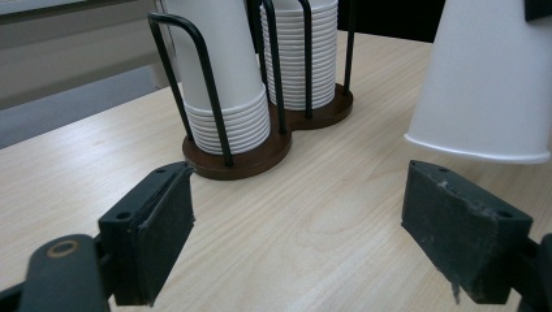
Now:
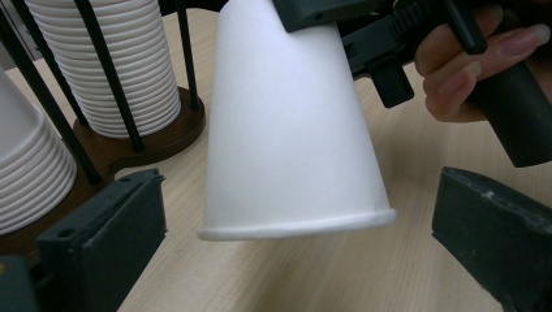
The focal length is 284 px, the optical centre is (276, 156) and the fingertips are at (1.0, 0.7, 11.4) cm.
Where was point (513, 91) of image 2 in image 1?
out of view
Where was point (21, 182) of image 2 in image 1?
[246, 124]
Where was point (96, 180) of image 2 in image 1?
[284, 132]
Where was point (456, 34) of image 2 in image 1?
out of view
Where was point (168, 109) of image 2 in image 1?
[329, 92]
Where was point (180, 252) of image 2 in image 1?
[346, 181]
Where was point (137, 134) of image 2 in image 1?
[310, 107]
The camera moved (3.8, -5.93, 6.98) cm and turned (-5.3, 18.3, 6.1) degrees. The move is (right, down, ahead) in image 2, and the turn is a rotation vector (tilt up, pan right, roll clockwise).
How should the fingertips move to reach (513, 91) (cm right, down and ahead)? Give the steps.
In image 1: out of view, so can't triangulate
Estimated depth ≈ 13.1 cm
Right of the camera ≈ 11.1 cm
Down from the camera ≈ -3.0 cm
From the fingertips = (right, down, depth) − fingertips = (11.1, -3.0, 13.1) − (1.0, 0.7, 11.4) = (10.1, -3.7, 1.7) cm
Would closing now pinch that exact spot? no
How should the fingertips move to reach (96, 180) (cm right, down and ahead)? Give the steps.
In image 1: (284, 132)
Lens distortion: small
Without the rotation = (284, 132) rotated by (5.3, -18.3, -6.1) degrees = (186, 108)
Shift in x = 186 − 96 = 90 px
Pixels from centre = 186 − 276 = -90 px
Depth = (focal length × move right − pixels from centre × move ahead) / shift = (284 × 3.8 − (-90) × 6.98) / 90 = (1079.2 − (-628.2)) / 90 = 1707.4 / 90 = 19.0 cm
Right of the camera = (x − centre x) × depth / focal length = (96 − 276) × 19.0 / 284 = -12.0 cm
Down from the camera = (y − centre y) × depth / focal length = (180 − 156) × 19.0 / 284 = 1.6 cm
From the fingertips = (right, down, depth) − fingertips = (-12.0, 1.6, 19.0) − (1.0, 0.7, 11.4) = (-13.0, 0.9, 7.6) cm
Would closing now pinch that exact spot? no
